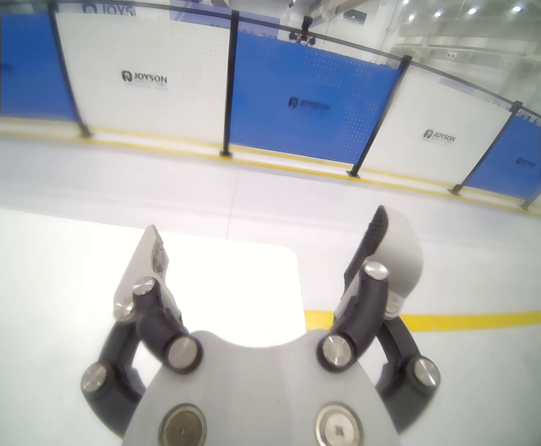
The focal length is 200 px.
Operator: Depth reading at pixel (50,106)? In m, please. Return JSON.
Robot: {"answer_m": 1.72}
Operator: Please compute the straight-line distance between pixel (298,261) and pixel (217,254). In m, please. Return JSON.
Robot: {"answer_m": 0.88}
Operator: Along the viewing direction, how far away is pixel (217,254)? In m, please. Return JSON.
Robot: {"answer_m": 0.44}
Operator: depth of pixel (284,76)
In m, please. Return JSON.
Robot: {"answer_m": 1.67}
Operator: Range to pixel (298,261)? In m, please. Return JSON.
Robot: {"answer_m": 1.24}
